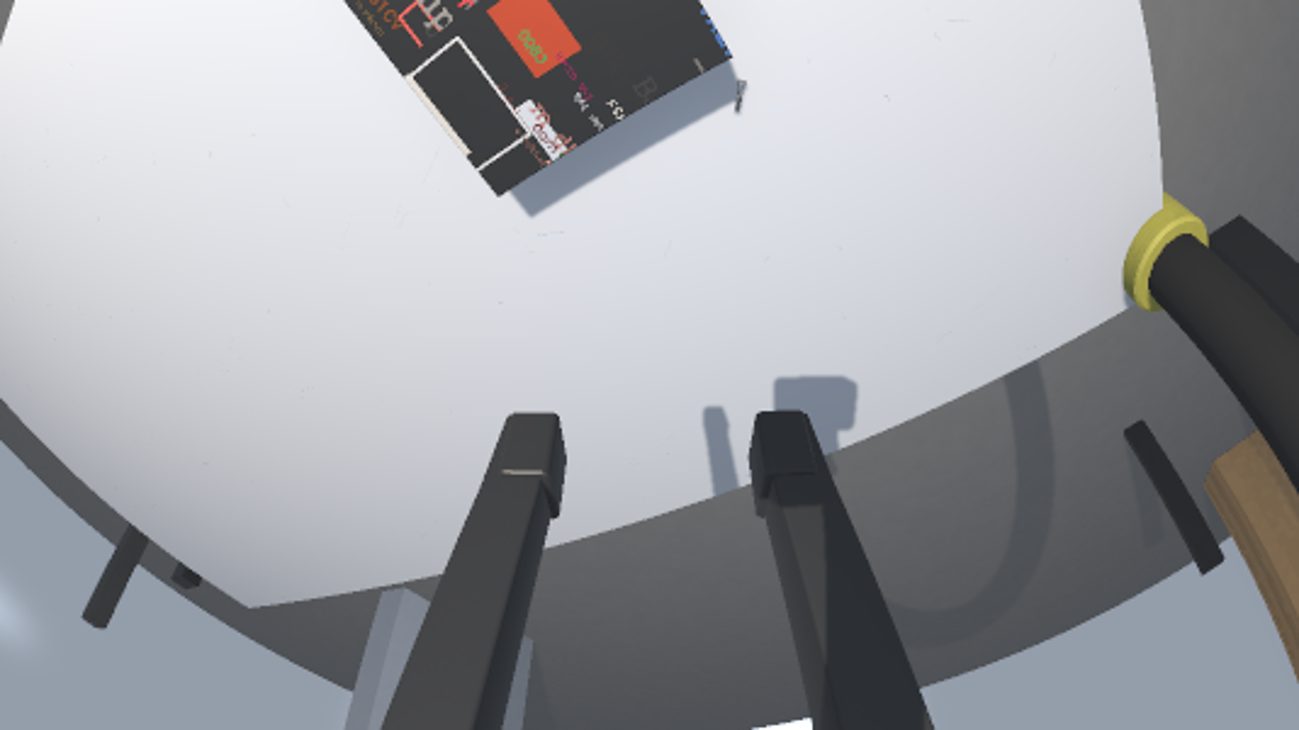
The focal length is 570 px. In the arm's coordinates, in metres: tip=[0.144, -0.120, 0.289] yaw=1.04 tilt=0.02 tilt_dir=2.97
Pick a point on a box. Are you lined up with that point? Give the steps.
Box: at (509, 3)
Going straight down, the gripper lands at: (656, 124)
Error right in the picture ~ -0.065 m
Error up in the picture ~ 0.073 m
Picture right, in the arm's axes = (cos(yaw), sin(yaw)) = (cos(1.04), sin(1.04)) = (0.506, 0.862)
Picture up, in the arm's axes = (-sin(yaw), cos(yaw)) = (-0.862, 0.506)
Move = error right * picture right + error up * picture up = -0.065 * (0.506, 0.862) + 0.073 * (-0.862, 0.506) = (-0.096, -0.019) m
Goal = tip + move = (0.144, -0.120) + (-0.096, -0.019) = (0.048, -0.139) m
Length of the move = sqrt((-0.096)**2 + (-0.019)**2) = 0.098 m
Lined up (within 0.02 m)? 0.098 >= 0.02, so no
